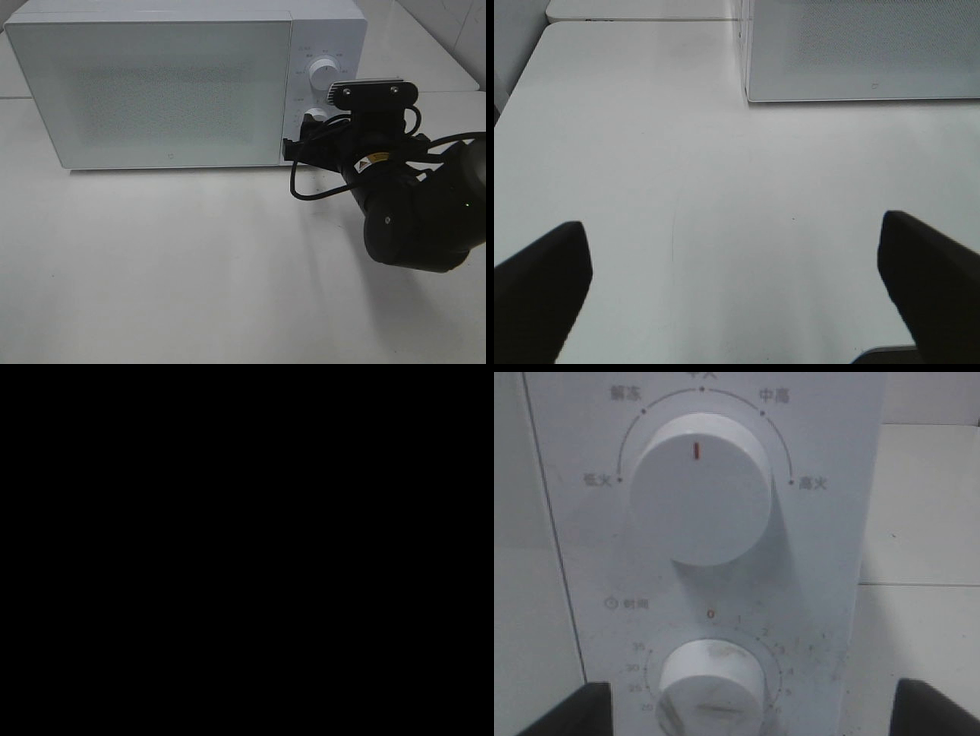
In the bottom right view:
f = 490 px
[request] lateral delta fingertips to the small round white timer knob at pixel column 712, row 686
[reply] I'd say 1.2cm left.
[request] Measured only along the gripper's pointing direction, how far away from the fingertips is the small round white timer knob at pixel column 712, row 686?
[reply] About 3.3cm.
